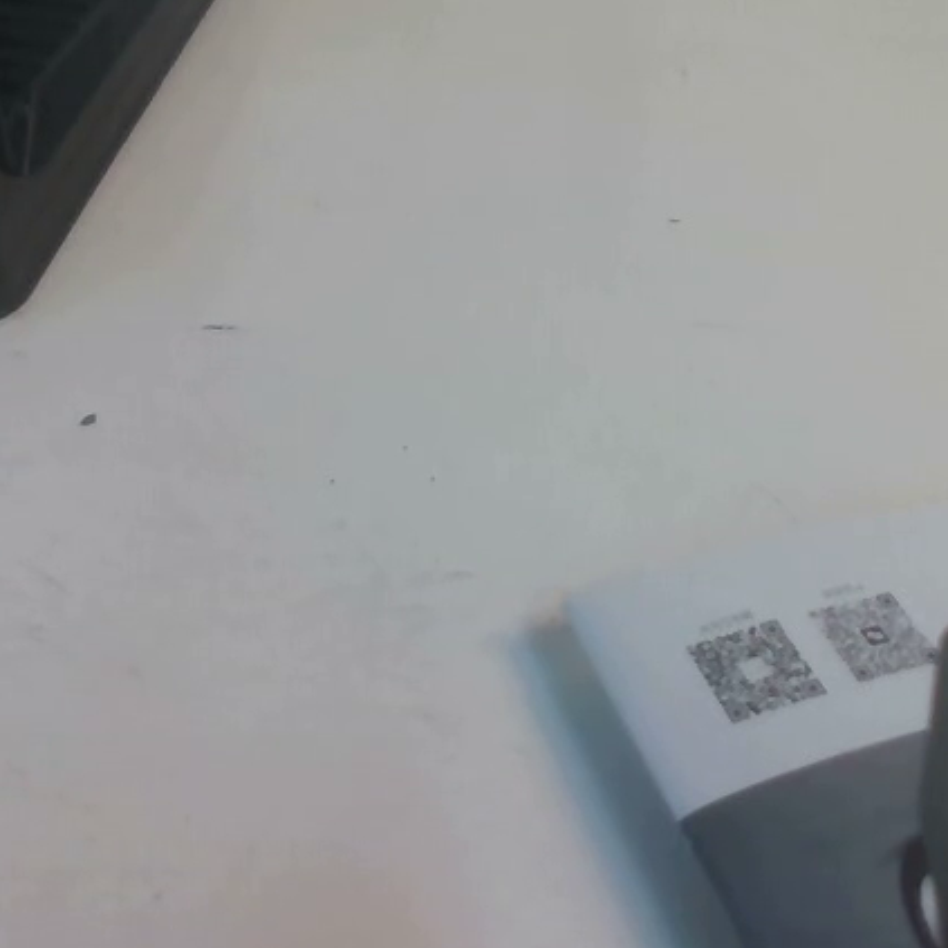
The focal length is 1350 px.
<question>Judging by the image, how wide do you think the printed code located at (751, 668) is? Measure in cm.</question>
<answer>about 1.9 cm</answer>
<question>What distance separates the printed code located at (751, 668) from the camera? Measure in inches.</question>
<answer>about 10.3 in</answer>
